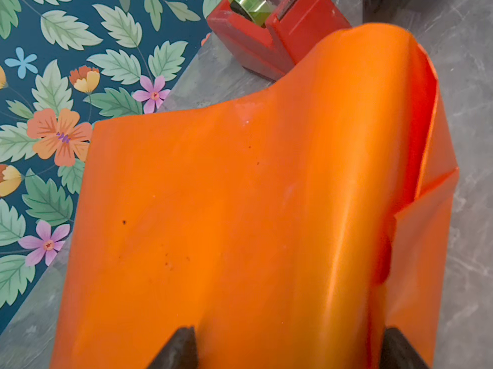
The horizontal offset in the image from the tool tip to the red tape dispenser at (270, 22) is 1.6 centimetres left.
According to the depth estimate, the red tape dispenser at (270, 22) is 24.0 centimetres from the camera.
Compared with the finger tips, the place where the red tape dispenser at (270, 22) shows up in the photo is higher.
